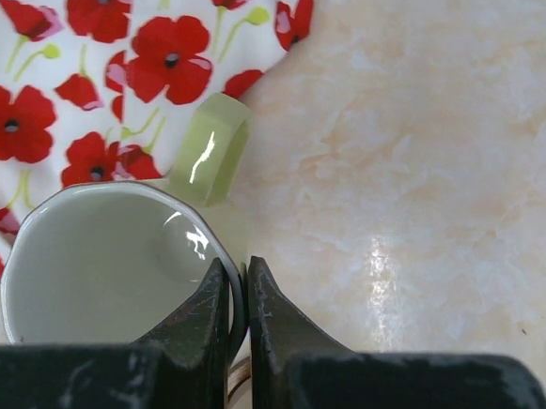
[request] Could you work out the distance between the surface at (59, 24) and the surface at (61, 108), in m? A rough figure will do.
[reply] 0.06 metres.
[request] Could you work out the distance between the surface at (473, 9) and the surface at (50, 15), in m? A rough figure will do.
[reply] 0.29 metres.
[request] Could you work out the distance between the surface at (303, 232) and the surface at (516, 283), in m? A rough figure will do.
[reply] 0.15 metres.
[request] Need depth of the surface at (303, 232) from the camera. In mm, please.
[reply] 293 millimetres.
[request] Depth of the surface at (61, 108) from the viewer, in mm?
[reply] 288 millimetres.
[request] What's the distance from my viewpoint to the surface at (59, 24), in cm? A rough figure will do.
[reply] 28 centimetres.
